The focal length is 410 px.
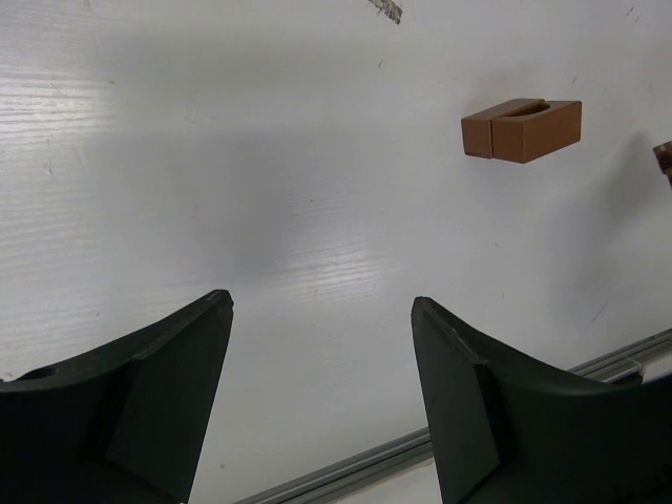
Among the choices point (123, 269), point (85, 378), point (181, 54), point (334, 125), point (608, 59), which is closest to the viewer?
point (85, 378)

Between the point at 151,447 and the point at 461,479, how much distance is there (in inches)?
2.66

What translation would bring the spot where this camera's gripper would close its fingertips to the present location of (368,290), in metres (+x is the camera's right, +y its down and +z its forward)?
(0.032, 0.012, 0.192)

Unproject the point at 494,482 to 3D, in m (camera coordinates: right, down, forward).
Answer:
(0.029, 0.041, 0.074)

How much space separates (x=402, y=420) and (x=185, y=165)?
1.047ft

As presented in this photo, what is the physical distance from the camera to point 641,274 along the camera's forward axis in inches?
20.87

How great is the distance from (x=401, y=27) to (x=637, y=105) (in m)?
0.30

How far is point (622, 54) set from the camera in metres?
0.38

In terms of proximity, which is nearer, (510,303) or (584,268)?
(510,303)

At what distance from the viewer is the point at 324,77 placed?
27.0 centimetres

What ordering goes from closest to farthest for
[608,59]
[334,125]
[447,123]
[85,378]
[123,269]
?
[85,378]
[123,269]
[334,125]
[447,123]
[608,59]

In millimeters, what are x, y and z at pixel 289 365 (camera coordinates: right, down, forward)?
(-38, 88, 331)

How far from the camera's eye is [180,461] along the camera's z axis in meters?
0.10

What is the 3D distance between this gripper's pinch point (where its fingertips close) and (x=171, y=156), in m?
0.15

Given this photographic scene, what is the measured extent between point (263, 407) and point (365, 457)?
140 millimetres

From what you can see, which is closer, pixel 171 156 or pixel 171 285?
pixel 171 156

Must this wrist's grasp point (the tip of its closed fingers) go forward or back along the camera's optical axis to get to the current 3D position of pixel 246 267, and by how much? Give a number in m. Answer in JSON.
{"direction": "forward", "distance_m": 0.139}

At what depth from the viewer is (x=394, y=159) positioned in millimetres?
313

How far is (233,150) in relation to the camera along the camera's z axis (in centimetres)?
25.9

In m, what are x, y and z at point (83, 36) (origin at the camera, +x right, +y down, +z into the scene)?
(-0.129, -0.112, 0.209)

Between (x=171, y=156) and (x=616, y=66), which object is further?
(x=616, y=66)

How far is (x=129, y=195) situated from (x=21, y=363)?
0.390ft

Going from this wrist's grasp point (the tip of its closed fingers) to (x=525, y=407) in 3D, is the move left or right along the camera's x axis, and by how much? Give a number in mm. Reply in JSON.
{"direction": "right", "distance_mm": 34}

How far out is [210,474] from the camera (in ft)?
1.09

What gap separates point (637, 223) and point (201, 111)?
50.5 centimetres

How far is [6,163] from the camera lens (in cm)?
21.1

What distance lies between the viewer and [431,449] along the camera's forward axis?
1.453 ft
